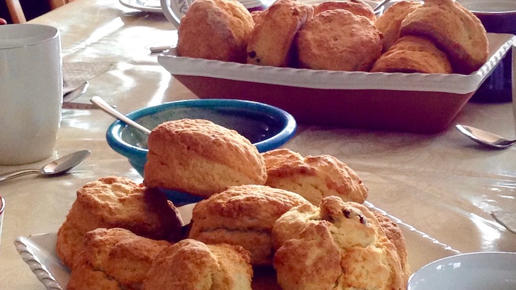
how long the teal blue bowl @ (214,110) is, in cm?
about 14.6 cm
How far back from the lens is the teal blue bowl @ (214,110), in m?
about 0.976 m
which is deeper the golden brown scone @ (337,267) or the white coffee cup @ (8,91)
the white coffee cup
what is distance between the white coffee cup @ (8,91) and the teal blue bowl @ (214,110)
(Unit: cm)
about 16.5 cm
